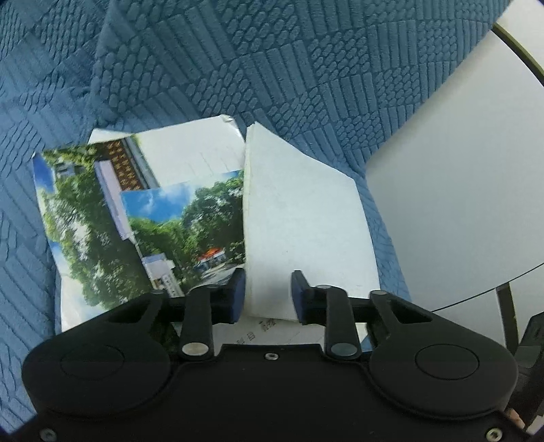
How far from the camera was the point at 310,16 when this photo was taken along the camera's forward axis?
0.16 meters

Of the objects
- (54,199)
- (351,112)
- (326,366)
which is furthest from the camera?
(351,112)

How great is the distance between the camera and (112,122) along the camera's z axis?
0.18 meters

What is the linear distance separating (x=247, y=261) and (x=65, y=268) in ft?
0.41

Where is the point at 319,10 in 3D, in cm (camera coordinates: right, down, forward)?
(4.0, -16.9, 15.7)

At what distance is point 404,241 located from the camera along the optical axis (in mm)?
391

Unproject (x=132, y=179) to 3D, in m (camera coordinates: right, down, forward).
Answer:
(-0.102, -0.026, 0.167)

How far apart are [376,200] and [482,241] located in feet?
0.69

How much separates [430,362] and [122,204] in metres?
0.18

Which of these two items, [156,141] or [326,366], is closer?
[326,366]

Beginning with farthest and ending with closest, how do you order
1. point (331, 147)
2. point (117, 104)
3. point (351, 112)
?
point (331, 147) → point (351, 112) → point (117, 104)

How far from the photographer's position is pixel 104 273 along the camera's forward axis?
12.8 cm

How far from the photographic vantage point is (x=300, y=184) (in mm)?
246

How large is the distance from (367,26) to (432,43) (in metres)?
0.09

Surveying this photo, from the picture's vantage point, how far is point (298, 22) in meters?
0.17

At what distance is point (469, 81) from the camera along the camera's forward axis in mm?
267

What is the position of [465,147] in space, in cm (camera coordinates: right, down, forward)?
(29.5, -10.3, 29.4)

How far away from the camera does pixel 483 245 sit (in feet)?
0.90

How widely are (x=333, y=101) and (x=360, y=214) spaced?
0.14m

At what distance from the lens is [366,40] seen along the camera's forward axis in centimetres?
18.7

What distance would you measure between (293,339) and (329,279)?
0.211 ft

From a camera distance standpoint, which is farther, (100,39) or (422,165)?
(422,165)

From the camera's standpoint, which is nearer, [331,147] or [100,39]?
[100,39]
